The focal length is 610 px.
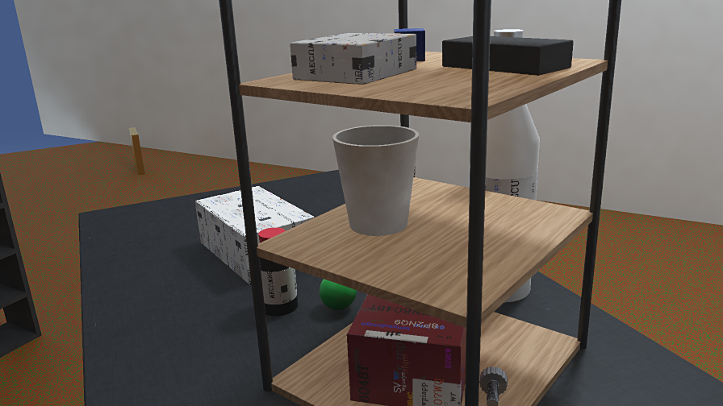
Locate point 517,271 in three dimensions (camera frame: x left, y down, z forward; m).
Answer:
(-0.118, 0.051, 0.463)

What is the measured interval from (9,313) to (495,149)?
6.881 ft

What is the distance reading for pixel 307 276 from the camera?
2.594ft

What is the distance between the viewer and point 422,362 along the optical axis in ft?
1.669

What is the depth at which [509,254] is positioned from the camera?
1.612 ft

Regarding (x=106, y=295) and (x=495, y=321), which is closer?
(x=495, y=321)

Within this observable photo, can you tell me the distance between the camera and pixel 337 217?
581 millimetres

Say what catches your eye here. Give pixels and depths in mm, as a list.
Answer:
- cup [377,176]: 509 mm
- bolt [493,384]: 530 mm
- box [353,57]: 448 mm

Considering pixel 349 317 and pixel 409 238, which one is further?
pixel 349 317

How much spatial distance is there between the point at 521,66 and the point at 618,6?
112 millimetres

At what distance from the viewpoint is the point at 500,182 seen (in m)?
0.660

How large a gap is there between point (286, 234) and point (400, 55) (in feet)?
0.607

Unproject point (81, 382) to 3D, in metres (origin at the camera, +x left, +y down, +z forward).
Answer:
(0.850, 0.546, 1.866)

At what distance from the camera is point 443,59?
520 mm

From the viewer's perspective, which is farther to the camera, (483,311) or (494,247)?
(494,247)

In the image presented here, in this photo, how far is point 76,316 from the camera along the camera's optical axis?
2.244 metres

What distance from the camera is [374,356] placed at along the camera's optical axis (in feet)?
1.702

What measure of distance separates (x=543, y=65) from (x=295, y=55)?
18.8 cm
